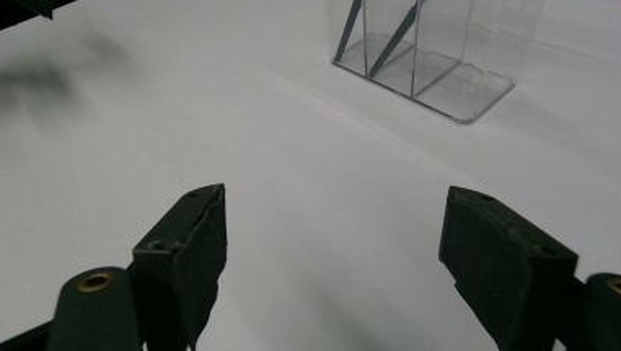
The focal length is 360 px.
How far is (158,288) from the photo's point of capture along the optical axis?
6.5 centimetres

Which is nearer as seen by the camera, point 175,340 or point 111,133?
point 175,340

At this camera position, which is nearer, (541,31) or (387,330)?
(387,330)

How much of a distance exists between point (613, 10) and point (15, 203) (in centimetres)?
46.9

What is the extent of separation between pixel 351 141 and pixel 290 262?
0.090m

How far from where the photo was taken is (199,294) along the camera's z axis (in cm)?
7.5

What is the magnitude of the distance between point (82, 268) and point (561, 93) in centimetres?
31.0

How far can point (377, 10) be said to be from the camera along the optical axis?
0.729ft

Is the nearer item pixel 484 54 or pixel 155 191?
pixel 484 54

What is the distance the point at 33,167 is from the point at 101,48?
0.602 feet

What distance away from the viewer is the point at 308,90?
10.70 inches

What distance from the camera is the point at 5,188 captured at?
10.03 inches

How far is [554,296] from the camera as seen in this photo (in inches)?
2.65

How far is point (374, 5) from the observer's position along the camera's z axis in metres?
0.221

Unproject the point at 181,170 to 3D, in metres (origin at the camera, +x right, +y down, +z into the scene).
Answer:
(-0.087, -0.003, 0.236)

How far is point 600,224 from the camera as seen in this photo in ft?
0.550

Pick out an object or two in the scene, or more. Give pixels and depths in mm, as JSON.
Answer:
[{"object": "holder", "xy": [434, 54], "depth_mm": 210}]

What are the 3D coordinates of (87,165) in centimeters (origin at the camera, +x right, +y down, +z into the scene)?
(-16.6, -0.7, 25.7)
